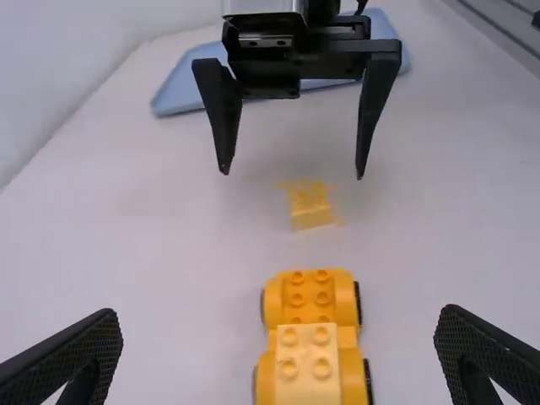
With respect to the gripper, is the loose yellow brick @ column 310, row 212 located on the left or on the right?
Right, as far as I can tell.
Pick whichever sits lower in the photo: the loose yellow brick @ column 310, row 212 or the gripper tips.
The gripper tips are lower in the photo.
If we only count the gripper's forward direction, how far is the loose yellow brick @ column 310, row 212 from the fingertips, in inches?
Estimated 6.5in.
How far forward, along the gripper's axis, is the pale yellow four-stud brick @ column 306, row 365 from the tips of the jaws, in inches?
The pale yellow four-stud brick @ column 306, row 365: 1.5in.
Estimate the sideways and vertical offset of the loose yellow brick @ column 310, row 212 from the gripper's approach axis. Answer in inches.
It's 1.0in right and 1.9in down in the gripper's frame.
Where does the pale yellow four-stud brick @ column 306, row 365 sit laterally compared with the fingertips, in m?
0.014m right.
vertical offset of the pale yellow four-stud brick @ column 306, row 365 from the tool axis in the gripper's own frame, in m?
Move 0.068m down.
